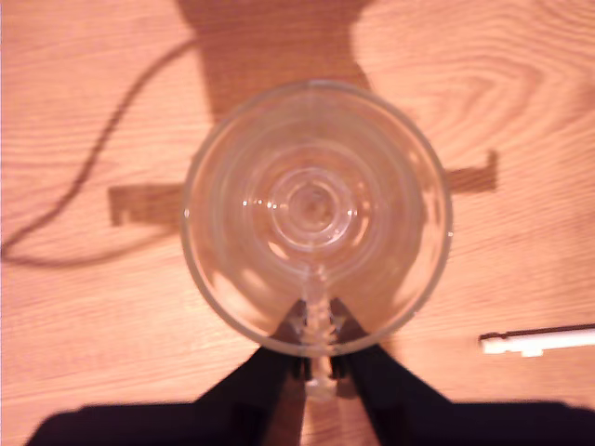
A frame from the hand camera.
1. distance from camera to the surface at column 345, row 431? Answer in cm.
22.7
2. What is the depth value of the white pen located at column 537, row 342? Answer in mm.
219
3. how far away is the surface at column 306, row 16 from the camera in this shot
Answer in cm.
19.6
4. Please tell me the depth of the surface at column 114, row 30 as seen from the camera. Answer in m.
0.195
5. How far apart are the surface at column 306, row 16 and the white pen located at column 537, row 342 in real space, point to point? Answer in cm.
19.9
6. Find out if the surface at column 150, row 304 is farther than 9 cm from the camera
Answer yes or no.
Yes.
